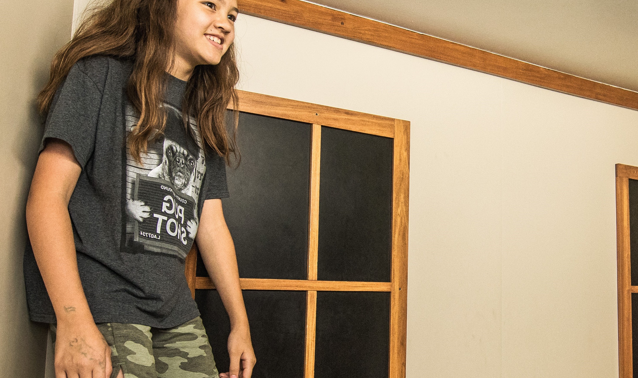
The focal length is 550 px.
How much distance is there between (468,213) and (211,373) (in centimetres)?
121

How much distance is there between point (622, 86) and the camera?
266cm

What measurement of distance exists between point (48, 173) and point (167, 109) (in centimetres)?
32

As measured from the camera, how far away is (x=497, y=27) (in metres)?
2.31

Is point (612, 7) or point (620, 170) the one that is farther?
point (620, 170)

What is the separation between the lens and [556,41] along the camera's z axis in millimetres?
2349

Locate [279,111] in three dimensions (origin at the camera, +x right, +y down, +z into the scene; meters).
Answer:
(-0.10, -0.25, 2.18)

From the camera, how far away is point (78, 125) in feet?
5.01

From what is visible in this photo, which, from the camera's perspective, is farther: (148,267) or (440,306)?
(440,306)

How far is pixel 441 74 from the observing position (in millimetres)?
2408

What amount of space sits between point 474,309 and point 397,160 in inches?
26.7

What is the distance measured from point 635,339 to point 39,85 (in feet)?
8.15

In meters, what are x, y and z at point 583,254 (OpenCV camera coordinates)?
(1.23, 0.29, 2.36)

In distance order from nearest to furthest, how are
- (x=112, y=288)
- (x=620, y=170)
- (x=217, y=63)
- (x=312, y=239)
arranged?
(x=112, y=288) → (x=217, y=63) → (x=312, y=239) → (x=620, y=170)

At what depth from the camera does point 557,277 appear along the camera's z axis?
2.30 meters

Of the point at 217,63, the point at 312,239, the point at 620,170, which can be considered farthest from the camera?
the point at 620,170

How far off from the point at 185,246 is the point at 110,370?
399 mm

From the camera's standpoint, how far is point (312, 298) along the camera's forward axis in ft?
6.78

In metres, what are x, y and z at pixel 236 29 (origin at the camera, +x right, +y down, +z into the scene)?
(-0.23, -0.52, 2.23)

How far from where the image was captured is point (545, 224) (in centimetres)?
235

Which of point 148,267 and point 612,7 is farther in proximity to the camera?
point 612,7

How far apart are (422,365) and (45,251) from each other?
127 cm

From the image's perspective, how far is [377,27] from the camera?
7.75 feet
